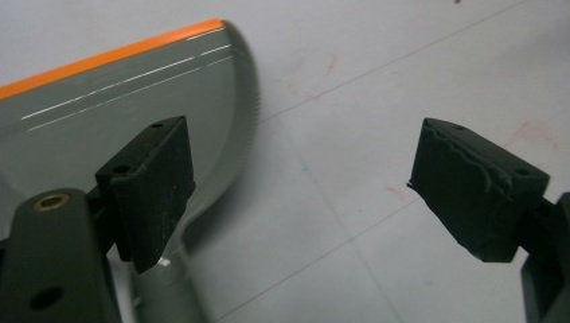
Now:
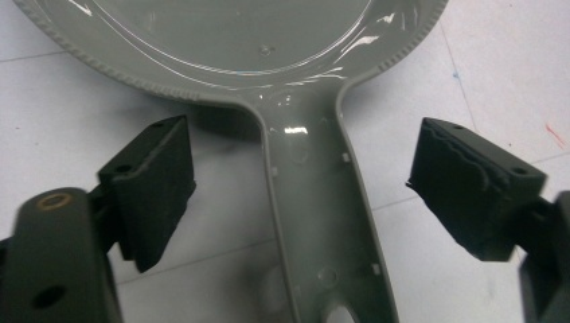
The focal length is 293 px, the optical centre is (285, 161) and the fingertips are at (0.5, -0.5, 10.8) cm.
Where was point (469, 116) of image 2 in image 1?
[323, 198]
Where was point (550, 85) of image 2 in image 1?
[382, 154]
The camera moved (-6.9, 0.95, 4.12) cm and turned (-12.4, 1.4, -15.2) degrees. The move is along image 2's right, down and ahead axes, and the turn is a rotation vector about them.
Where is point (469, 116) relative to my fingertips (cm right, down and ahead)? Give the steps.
Same point in image 1: (323, 198)
Lens distortion: small
Without the rotation = (323, 198) rotated by (12.4, -1.4, 15.2) degrees = (313, 143)
Disparity in x = 313 - 469 = -156 px
Pixels from centre = 313 - 285 = 28 px
Depth = (focal length * move right - pixels from centre * move ahead) / disparity = (293 * (-6.9) - 28 * 4.12) / (-156) = (-2021.7 - 115.36) / (-156) = -2137.06 / (-156) = 13.7 cm
Right of the camera = (x - centre x) * depth / focal length = (469 - 285) * 13.7 / 293 = 8.6 cm
Down from the camera = (y - centre y) * depth / focal length = (116 - 161) * 13.7 / 293 = -2.1 cm
Offset = (right, down, depth) - fingertips = (8.6, -2.1, 13.7) - (0.5, -0.5, 10.8) = (8.1, -1.6, 2.9) cm
Between the fingers? no
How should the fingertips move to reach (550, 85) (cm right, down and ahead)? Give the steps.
Same point in image 1: (382, 154)
Lens distortion: small
Without the rotation = (382, 154) rotated by (12.4, -1.4, 15.2) degrees = (383, 116)
Disparity in x = 383 - 550 = -167 px
Pixels from centre = 383 - 285 = 98 px
Depth = (focal length * move right - pixels from centre * move ahead) / disparity = (293 * (-6.9) - 98 * 4.12) / (-167) = (-2021.7 - 403.76) / (-167) = -2425.46 / (-167) = 14.5 cm
Right of the camera ≈ 13.3 cm
Down from the camera ≈ -3.8 cm
Offset = (right, down, depth) - fingertips = (13.3, -3.8, 14.5) - (0.5, -0.5, 10.8) = (12.8, -3.3, 3.7) cm
Between the fingers? no
